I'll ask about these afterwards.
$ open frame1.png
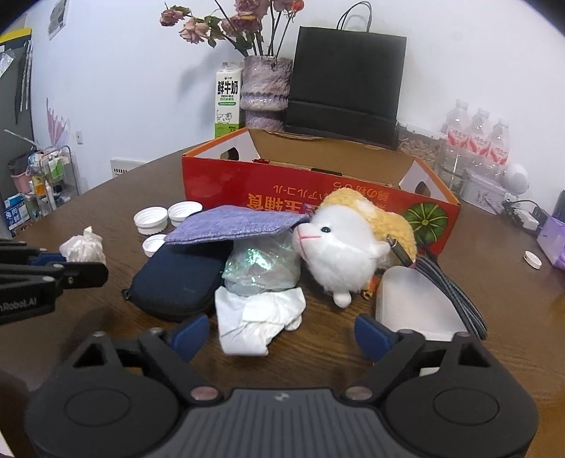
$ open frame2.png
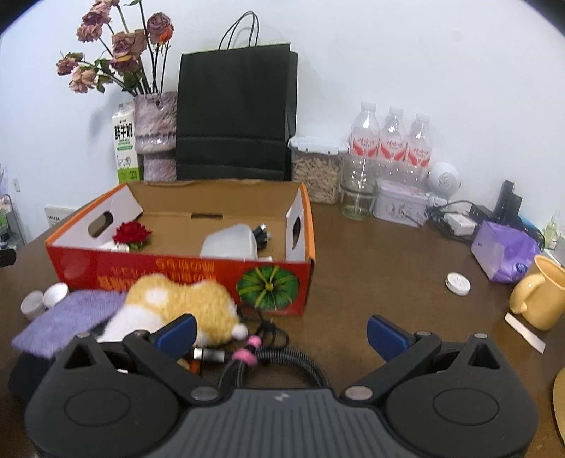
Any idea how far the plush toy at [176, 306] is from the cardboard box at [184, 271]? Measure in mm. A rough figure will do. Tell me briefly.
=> Estimated: 51 millimetres.
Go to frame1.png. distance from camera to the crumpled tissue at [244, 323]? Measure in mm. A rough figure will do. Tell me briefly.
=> It's roughly 163 millimetres from the lens.
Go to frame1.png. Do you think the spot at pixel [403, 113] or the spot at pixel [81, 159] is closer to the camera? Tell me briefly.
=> Closer: the spot at pixel [403, 113]
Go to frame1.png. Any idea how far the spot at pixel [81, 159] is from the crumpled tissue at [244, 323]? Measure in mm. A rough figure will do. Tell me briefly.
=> About 1720 millimetres, straight-line.
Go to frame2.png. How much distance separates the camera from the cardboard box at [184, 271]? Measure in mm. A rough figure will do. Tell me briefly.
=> Estimated at 232 millimetres.
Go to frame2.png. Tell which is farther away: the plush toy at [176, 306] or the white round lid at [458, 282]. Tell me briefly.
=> The white round lid is more distant.
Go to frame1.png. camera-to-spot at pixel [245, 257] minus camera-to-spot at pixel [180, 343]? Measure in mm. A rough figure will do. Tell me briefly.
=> Estimated 83 millimetres.
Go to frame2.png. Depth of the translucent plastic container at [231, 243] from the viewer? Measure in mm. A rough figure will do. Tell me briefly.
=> About 284 millimetres from the camera.
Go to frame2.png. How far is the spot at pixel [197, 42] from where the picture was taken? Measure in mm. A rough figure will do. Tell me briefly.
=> 470 millimetres from the camera.
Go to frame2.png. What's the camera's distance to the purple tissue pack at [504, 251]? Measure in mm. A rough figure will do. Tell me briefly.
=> Close to 308 millimetres.
